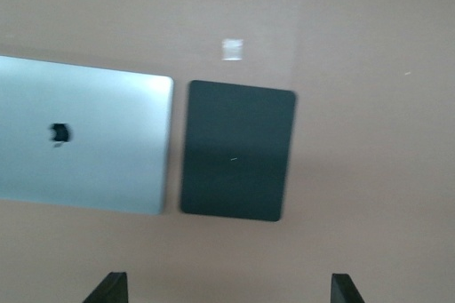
Could you tell me the side and height adjustment to line the gripper up with the silver laptop at (66, 134) in m? Tell me briefly.
Answer:
Roughly 0.262 m left and 0.057 m up.
how far is the silver laptop at (66, 134) in front of gripper along the direction its pointing
(in m) Tell me briefly.
Answer:
Estimated 0.343 m.
